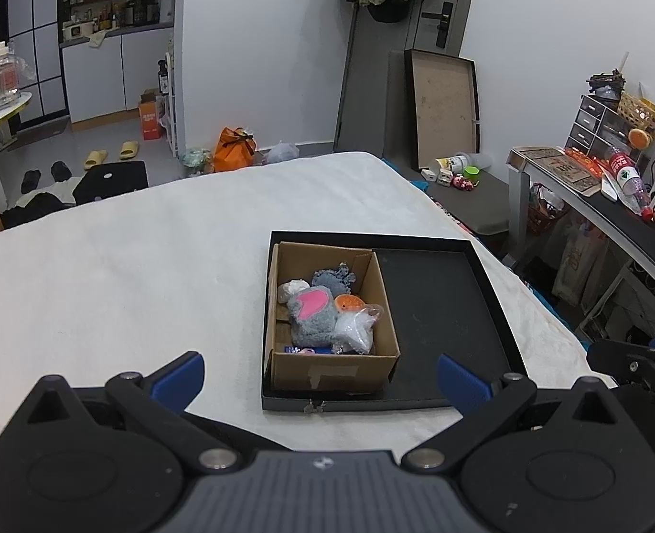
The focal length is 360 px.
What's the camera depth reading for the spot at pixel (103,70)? 192.4cm
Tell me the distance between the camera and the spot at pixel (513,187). 73.0cm
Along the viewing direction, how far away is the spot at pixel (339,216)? 77.2cm
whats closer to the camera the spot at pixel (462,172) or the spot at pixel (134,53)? the spot at pixel (462,172)
